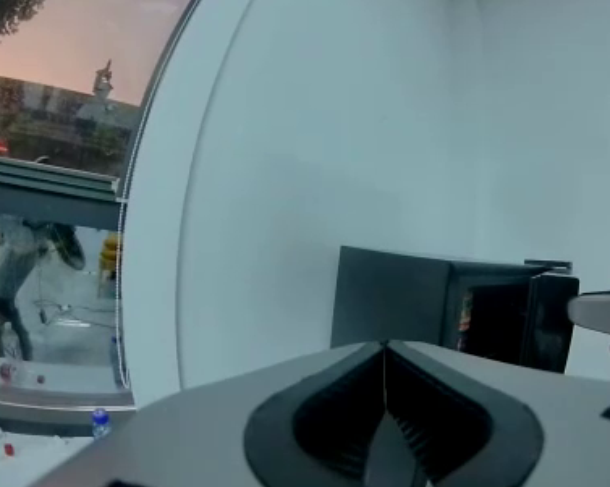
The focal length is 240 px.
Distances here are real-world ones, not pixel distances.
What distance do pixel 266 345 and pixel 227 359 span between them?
8.8cm

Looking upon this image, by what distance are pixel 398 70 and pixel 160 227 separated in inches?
32.49

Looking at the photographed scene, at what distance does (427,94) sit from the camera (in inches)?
29.35

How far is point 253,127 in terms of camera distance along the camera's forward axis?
492mm

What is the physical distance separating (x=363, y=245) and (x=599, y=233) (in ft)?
2.722

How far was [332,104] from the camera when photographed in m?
0.568

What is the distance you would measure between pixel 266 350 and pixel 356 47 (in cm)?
84.2

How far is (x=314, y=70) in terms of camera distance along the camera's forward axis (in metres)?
0.535

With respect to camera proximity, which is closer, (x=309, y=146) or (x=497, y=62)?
(x=309, y=146)

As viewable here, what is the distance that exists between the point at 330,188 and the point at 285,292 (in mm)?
267

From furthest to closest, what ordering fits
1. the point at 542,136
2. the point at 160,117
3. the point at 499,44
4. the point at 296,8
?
the point at 499,44 > the point at 542,136 > the point at 296,8 > the point at 160,117

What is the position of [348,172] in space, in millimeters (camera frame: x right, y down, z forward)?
(109, -185, 611)

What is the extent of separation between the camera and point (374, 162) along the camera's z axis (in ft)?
2.129

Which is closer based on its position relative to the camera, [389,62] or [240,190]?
[240,190]

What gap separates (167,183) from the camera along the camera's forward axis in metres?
0.424

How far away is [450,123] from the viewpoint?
832 mm

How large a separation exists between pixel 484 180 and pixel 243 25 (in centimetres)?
95.8

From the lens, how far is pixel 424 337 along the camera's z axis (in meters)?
0.289

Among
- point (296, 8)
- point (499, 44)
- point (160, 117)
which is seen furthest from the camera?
point (499, 44)

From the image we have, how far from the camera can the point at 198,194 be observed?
464 millimetres

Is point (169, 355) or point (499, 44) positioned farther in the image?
point (499, 44)

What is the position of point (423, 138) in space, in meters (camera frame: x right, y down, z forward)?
(0.409, -0.380, 0.748)

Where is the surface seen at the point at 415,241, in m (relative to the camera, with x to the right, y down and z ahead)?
(0.365, 0.000, 0.762)
